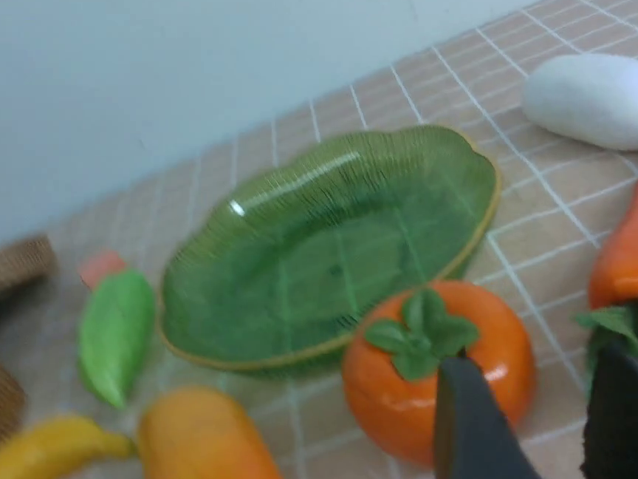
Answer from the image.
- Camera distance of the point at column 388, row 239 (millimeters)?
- Roughly 482 mm
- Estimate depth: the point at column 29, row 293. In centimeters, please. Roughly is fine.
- Roughly 69 cm
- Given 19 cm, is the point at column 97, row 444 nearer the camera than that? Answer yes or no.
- No
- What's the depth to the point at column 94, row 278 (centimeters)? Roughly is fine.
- Roughly 57 cm
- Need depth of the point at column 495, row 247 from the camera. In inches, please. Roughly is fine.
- Roughly 17 in
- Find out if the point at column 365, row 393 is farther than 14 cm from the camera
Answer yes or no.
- Yes
